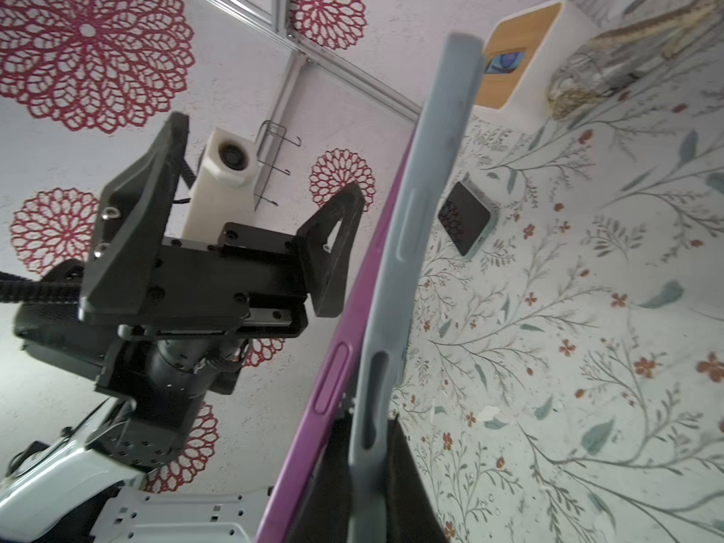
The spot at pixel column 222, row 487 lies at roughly 68.9 centimetres from the camera.
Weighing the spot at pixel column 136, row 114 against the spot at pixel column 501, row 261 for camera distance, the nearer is the spot at pixel column 501, row 261.
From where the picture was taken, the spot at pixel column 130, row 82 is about 63.0 centimetres away.
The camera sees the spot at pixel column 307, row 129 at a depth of 74.1 centimetres.
